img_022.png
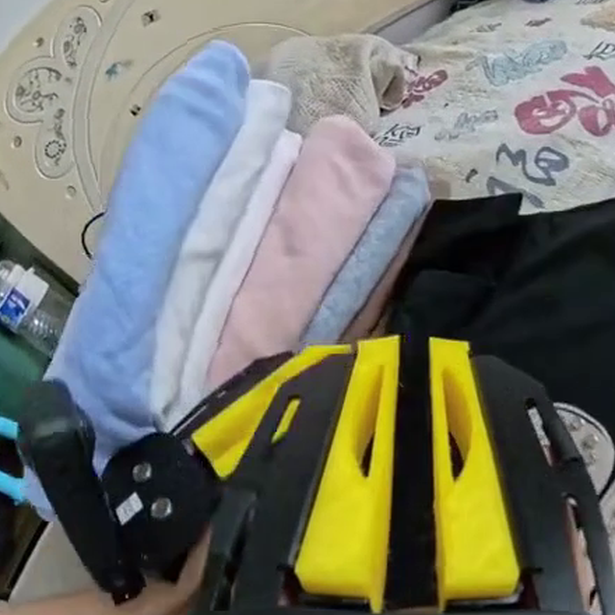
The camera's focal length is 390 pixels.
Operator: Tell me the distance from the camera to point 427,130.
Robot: 0.639 meters
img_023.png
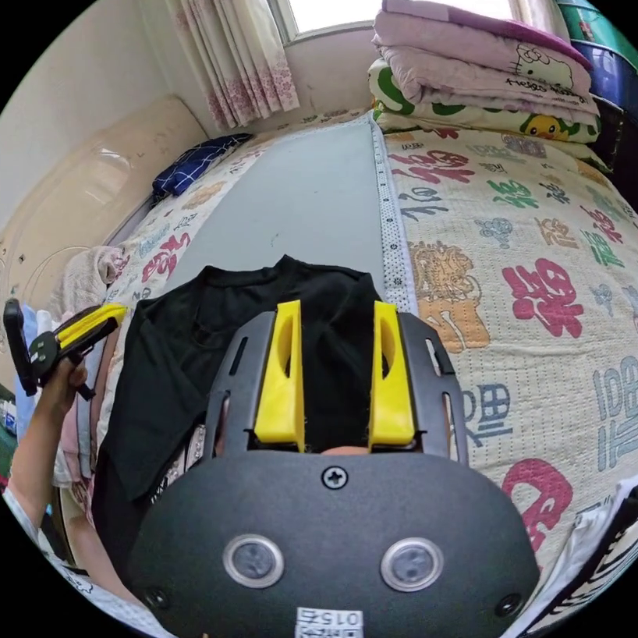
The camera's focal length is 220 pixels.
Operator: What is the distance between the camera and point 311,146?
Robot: 0.791 meters
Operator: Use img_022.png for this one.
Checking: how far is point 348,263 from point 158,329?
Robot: 0.206 meters
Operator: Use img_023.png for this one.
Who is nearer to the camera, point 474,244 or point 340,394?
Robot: Point 340,394
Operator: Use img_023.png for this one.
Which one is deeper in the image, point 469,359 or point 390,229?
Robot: Point 390,229
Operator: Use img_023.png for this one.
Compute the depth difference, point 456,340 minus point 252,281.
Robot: -0.132 meters
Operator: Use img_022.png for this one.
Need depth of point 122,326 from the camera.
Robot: 0.279 meters
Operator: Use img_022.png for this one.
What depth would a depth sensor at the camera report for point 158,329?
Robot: 0.318 meters
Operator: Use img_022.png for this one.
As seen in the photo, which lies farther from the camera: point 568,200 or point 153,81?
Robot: Point 153,81
